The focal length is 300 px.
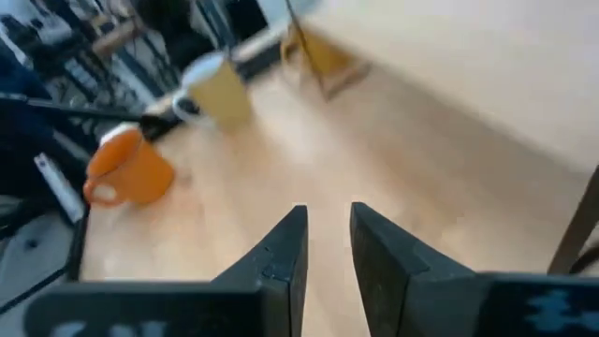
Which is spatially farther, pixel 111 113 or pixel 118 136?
pixel 111 113

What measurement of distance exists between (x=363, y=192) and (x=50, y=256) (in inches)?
24.30

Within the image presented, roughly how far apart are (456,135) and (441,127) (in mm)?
23

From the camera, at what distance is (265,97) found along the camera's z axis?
61.0cm

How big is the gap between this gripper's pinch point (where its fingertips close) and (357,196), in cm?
28.7

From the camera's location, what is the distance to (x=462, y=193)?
33.5 centimetres

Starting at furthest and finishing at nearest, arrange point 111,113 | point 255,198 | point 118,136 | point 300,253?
point 111,113
point 118,136
point 255,198
point 300,253

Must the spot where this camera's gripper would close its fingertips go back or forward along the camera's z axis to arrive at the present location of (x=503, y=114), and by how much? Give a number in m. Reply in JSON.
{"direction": "forward", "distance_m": 0.091}

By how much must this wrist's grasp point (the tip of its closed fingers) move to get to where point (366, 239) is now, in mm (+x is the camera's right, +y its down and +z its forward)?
(9, 1, -23)

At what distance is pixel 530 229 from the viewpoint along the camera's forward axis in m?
0.287

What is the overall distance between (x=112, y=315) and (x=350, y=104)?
490mm

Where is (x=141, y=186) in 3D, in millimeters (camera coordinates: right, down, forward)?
(-270, 30, 524)

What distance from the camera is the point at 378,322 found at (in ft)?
0.266

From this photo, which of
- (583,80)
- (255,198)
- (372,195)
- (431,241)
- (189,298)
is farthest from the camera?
(255,198)

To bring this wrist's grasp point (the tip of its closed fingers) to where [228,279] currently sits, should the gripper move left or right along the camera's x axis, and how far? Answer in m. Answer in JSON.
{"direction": "left", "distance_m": 0.024}

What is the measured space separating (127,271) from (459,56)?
524 mm

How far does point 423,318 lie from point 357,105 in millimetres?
457

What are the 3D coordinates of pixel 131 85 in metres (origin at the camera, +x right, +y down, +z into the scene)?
(-1.004, -0.503, 1.820)

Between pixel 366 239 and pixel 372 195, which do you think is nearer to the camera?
pixel 366 239

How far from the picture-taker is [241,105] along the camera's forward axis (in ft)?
1.874

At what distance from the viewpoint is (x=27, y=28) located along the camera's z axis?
1.820m

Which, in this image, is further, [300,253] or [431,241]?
[431,241]

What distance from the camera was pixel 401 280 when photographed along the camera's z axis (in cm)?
6.7

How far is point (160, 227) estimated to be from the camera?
0.503 m

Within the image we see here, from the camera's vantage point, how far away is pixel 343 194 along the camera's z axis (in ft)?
1.302

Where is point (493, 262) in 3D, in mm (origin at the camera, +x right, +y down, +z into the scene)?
(184, 88, 283)

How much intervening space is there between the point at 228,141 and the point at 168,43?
0.226 meters
